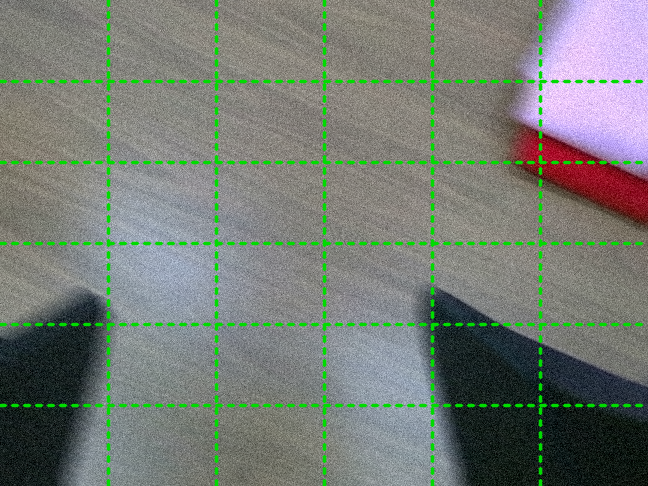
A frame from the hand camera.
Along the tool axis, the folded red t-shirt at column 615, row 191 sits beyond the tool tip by 14.1 cm.
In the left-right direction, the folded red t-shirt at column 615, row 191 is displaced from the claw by 20.3 cm right.
